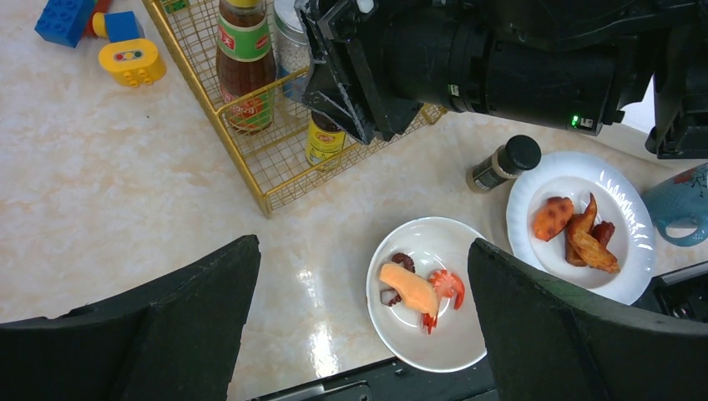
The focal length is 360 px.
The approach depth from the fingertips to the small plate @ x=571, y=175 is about 25 cm.
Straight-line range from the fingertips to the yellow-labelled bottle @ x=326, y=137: 21 cm.
